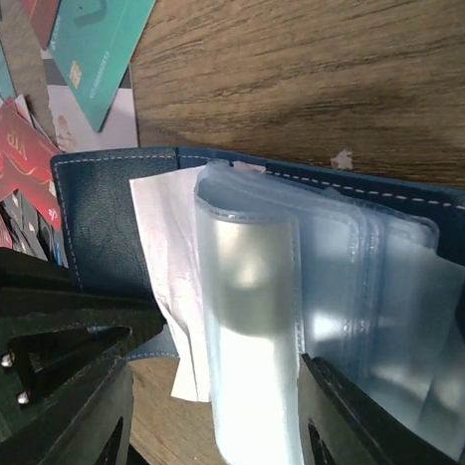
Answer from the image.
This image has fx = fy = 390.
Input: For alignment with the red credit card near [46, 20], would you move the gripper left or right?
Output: Pretty sure it's left.
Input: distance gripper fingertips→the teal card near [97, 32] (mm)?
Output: roughly 140 millimeters
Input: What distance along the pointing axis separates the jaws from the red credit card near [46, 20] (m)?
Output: 0.137 meters from the fingertips.
